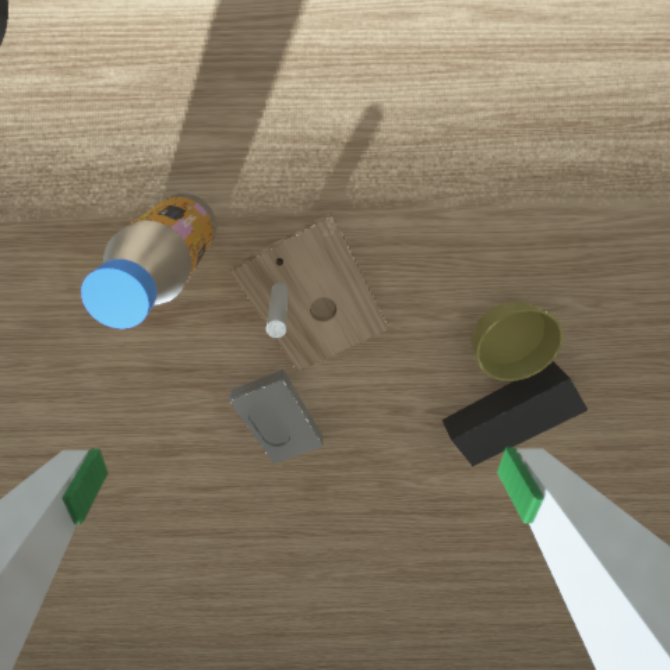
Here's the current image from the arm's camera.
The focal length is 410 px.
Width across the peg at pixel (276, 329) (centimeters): 1.3
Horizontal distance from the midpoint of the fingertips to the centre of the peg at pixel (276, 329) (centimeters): 4.5
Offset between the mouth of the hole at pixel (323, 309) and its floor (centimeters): 0.9
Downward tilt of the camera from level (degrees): 60
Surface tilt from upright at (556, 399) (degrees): 90
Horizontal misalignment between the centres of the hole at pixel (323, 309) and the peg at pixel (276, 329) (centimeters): 3.9
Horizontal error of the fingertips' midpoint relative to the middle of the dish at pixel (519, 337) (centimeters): 20.3
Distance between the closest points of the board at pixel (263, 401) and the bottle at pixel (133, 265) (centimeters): 12.7
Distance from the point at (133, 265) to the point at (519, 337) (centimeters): 31.6
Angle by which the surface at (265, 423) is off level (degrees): 1
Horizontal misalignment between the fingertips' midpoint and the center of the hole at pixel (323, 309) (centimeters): 6.4
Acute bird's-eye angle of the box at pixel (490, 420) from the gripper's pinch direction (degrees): 38
